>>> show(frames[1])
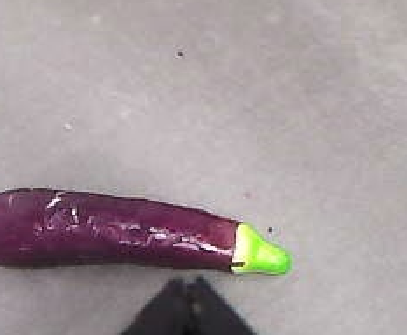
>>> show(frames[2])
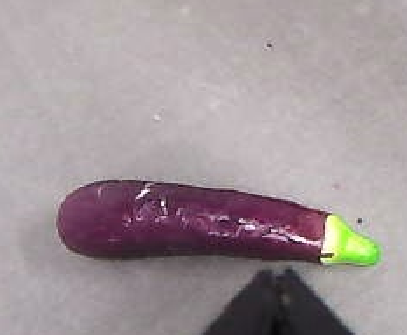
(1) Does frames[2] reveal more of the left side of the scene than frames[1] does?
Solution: Yes.
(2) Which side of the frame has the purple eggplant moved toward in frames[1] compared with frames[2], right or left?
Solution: Left.
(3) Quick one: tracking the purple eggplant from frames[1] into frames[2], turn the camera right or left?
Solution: Right.
